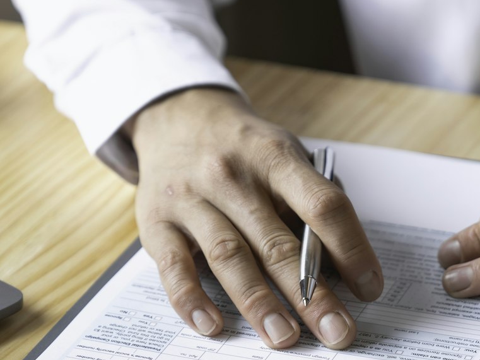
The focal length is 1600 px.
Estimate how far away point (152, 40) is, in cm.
93.0
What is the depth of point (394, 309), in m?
0.77
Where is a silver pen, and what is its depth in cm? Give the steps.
Location: (309, 236)
Opposite edges: (304, 304), (325, 148)
Size in the image = √((325 - 304)² + (304 - 148)²) = 157 px
Actual size ≈ 7.7 cm
Distance = focal length × actual size / size in the image = 1600 × 7.7 / 157 = 78.5 cm
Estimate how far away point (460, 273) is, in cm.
77.7
